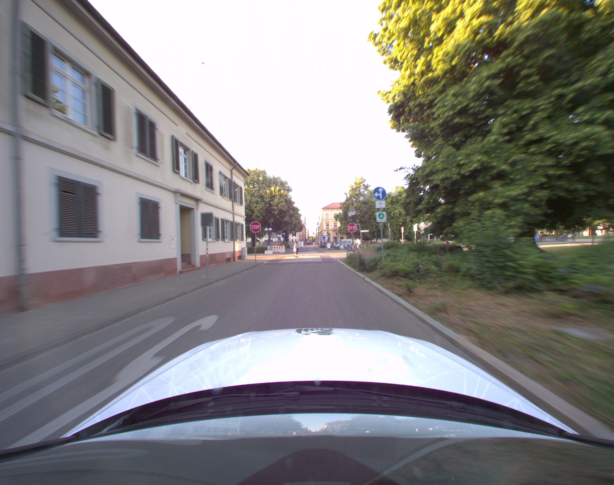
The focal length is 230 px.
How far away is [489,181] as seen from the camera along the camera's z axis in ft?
27.5

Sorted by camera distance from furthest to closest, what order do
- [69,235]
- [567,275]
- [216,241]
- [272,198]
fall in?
[272,198] > [216,241] > [69,235] > [567,275]

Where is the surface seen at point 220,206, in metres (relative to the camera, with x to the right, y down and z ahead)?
(-6.60, -2.48, 16.62)

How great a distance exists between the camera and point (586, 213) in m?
8.63

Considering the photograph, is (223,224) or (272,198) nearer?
(223,224)

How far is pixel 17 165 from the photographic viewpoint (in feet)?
17.4

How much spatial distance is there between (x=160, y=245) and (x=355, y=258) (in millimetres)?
9565

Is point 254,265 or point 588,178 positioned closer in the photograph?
point 588,178

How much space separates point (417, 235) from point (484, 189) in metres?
3.13

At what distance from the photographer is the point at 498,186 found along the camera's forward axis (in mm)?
8076

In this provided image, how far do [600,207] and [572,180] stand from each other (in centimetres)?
175

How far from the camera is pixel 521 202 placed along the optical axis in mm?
7859

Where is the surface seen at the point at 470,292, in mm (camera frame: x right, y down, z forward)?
(3798, 1215, 5484)

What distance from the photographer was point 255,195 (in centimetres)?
3713

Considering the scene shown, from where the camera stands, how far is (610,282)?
367 centimetres

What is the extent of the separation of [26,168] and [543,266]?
12.4 m

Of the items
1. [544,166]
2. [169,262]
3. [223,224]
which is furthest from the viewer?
[223,224]

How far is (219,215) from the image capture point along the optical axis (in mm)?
16690

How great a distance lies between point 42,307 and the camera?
558cm

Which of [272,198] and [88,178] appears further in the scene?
[272,198]

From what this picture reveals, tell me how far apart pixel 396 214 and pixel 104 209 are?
35.7m

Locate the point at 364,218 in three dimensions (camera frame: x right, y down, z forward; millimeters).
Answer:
(11284, -4719, 48262)

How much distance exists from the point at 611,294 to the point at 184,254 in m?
15.3
